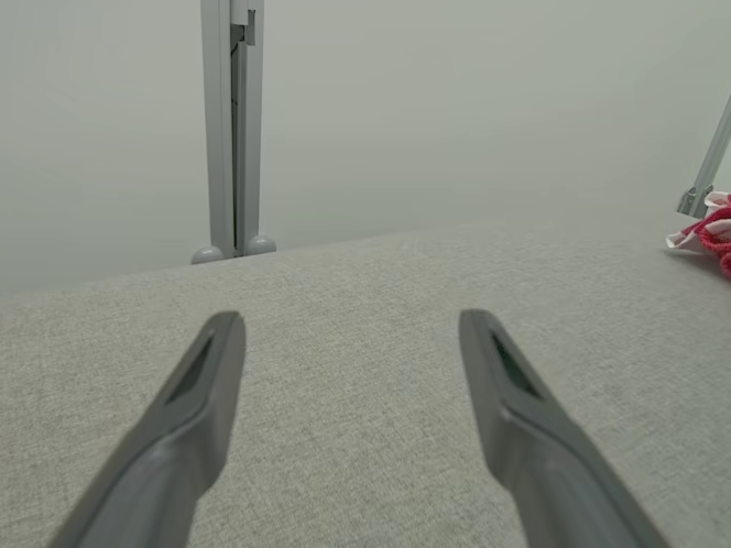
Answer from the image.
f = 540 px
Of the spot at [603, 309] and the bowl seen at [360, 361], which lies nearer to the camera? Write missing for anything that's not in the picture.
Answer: missing
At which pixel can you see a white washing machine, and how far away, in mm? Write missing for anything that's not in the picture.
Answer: missing
Find a grey metal post. Give the pixel, then the depth in mm. Write missing for anything that's not in the picture.
Answer: [232, 66], 591 millimeters
